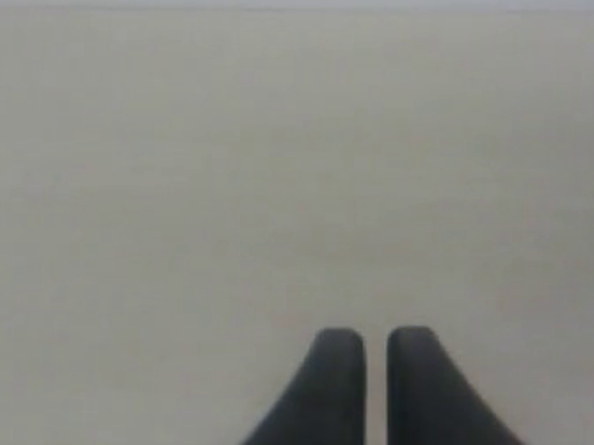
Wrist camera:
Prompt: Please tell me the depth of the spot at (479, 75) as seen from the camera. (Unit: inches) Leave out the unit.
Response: 22.9

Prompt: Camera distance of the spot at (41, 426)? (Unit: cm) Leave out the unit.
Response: 36.4

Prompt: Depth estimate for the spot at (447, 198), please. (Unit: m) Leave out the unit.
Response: 0.470

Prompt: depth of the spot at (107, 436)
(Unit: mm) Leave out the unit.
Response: 356

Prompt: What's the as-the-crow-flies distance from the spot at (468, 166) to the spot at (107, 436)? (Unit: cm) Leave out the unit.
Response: 24.8

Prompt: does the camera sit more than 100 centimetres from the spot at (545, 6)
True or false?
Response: False

